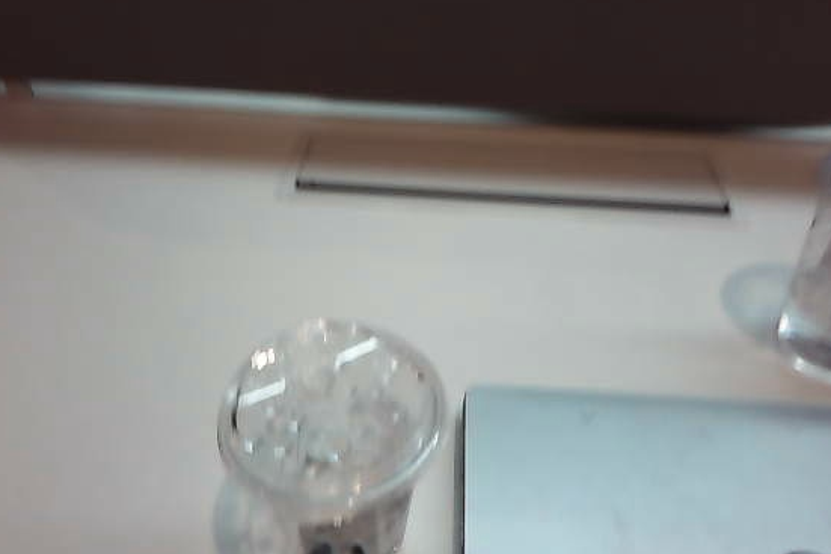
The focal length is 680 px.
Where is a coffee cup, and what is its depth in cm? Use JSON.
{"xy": [331, 430], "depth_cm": 27.3}
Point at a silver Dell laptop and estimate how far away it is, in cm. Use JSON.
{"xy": [635, 521], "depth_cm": 34.5}
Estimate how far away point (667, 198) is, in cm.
60.2
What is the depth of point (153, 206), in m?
0.581
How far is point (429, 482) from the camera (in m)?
0.383
